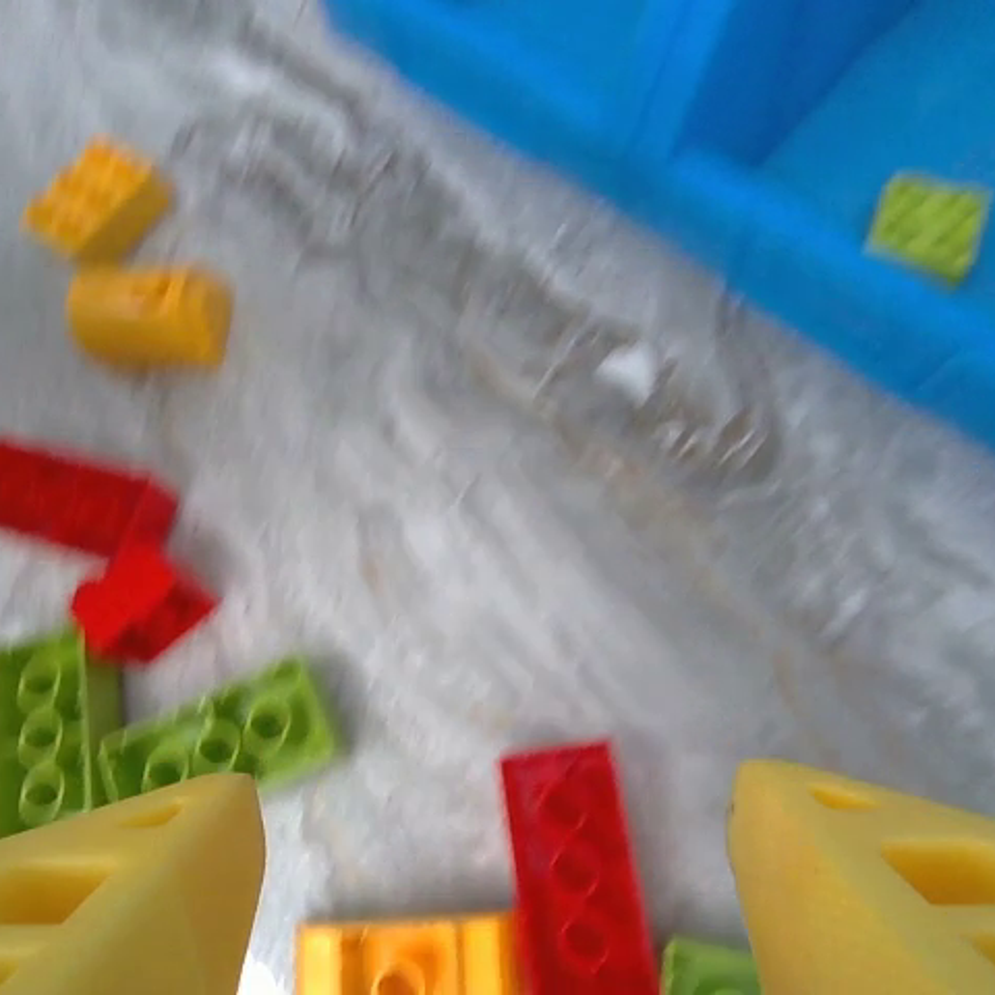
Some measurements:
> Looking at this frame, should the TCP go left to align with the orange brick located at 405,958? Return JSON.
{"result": true}
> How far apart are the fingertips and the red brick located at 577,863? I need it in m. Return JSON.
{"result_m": 0.133}
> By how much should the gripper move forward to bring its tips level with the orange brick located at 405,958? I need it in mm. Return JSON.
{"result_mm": 68}
